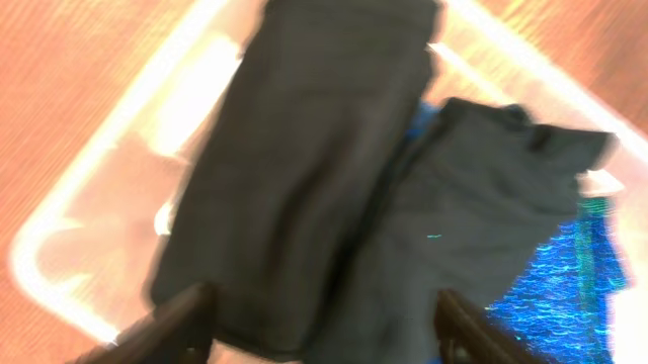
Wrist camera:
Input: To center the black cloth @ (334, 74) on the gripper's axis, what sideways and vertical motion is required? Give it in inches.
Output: 0.2 in to the right and 1.8 in up
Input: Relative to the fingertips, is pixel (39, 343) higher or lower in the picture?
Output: lower
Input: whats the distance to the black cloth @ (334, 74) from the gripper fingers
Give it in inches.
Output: 5.4 in
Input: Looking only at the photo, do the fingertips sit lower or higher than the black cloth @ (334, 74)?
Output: lower
